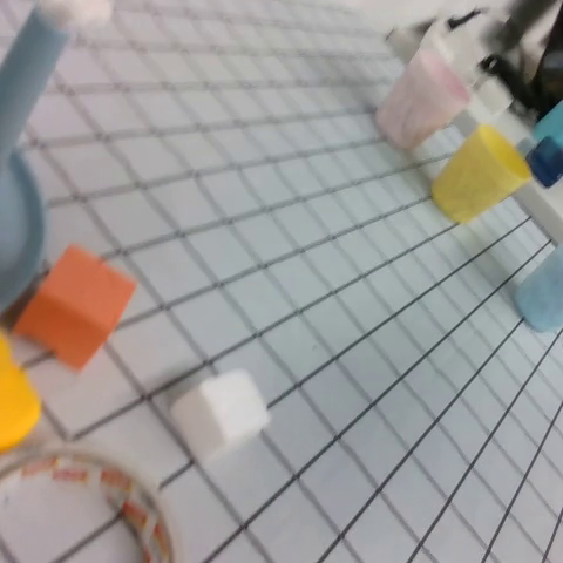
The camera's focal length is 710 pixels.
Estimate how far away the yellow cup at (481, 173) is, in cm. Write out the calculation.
True span: about 11.4 cm
Edges: (444, 212), (510, 145)
Span in the image = sqrt((510 - 444)^2 + (212 - 145)^2) = 94 px
Distance = focal length * true span / span in the image = 710 * 11.4 / 94 = 86.1 cm
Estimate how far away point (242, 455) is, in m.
0.400
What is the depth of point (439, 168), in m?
0.938
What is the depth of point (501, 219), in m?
0.978
